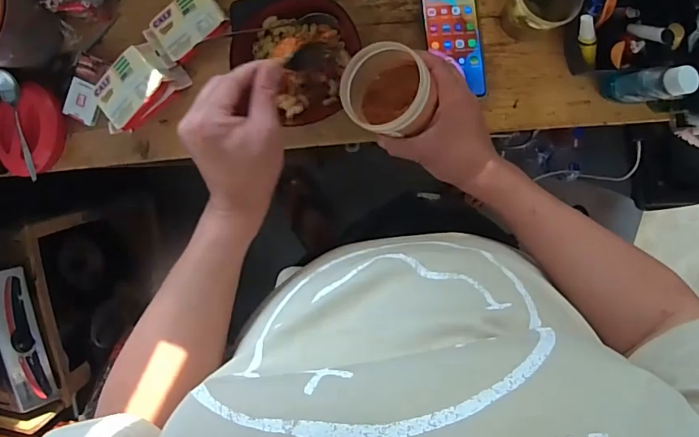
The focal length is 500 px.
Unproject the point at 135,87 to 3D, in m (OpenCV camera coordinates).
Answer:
(-0.277, -0.161, 0.587)

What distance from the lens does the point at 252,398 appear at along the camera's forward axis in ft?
0.864

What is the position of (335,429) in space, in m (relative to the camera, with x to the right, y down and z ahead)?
(-0.008, 0.105, 0.235)

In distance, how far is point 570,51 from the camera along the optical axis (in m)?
0.580

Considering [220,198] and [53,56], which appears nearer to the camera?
[220,198]

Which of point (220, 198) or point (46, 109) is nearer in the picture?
point (220, 198)

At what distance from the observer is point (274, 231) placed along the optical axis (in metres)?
1.473

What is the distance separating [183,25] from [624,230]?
1409 mm

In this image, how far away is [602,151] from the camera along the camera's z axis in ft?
3.627

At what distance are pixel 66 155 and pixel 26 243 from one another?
1.034ft

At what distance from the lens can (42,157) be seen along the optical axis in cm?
63.6

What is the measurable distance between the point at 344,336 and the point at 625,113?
50.1 cm

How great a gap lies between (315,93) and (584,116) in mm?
349

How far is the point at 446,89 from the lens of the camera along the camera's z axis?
481 millimetres

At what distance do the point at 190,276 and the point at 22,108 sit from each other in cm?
46.6

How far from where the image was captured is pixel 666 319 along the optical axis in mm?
343

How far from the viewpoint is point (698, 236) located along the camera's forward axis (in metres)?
1.384

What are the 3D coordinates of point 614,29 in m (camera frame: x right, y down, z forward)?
(0.327, -0.228, 0.525)

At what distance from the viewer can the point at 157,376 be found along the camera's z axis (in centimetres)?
37.7

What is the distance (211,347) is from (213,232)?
99 mm
